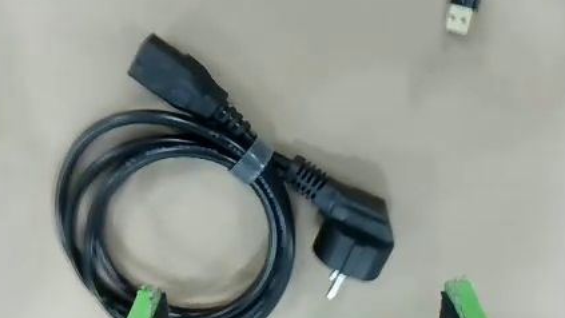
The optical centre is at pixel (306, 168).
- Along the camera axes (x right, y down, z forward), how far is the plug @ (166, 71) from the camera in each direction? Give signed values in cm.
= -6.0, -4.3, 20.2
